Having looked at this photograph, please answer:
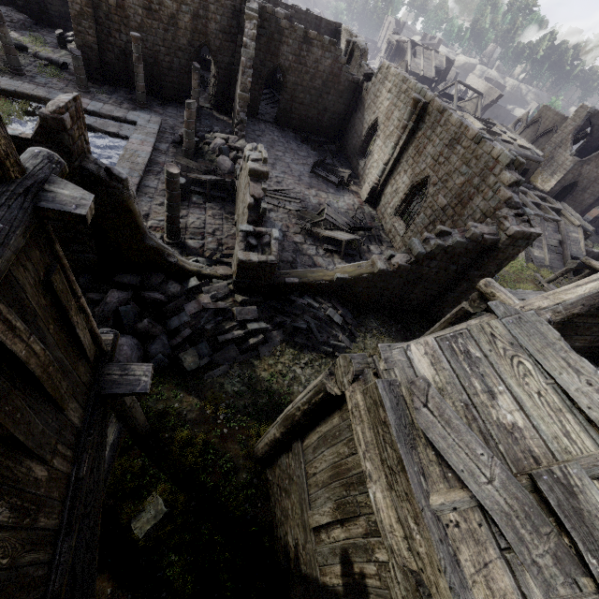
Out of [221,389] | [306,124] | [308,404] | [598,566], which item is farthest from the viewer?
[306,124]

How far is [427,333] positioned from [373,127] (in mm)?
18913

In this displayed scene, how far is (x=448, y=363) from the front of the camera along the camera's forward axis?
13.1ft

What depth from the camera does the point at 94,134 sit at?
17.3 metres

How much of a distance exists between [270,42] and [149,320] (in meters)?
22.8

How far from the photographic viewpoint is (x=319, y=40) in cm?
2175

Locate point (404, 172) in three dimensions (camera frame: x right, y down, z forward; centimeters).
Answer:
(631, -760, 1795)

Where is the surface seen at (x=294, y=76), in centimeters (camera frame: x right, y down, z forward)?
(-40, -1725, 2314)

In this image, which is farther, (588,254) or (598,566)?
(588,254)

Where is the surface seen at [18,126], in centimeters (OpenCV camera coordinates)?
(-1456, -894, 1551)

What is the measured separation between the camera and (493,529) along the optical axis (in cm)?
291

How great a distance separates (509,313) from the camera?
4.20m

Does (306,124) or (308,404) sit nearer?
(308,404)

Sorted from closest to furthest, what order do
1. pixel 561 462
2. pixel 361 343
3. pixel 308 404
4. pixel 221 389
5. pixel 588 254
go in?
pixel 561 462 < pixel 308 404 < pixel 221 389 < pixel 361 343 < pixel 588 254

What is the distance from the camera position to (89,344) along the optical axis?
3658mm

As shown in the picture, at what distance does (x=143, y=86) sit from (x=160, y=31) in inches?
157

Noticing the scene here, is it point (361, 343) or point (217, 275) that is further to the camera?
point (361, 343)

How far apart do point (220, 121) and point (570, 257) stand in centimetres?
3013

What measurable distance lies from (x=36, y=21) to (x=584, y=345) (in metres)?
41.7

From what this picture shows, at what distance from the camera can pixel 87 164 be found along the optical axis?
25.2ft

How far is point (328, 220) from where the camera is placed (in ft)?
54.5

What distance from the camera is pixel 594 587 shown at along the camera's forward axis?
8.29 ft

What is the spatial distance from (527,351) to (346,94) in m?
27.2
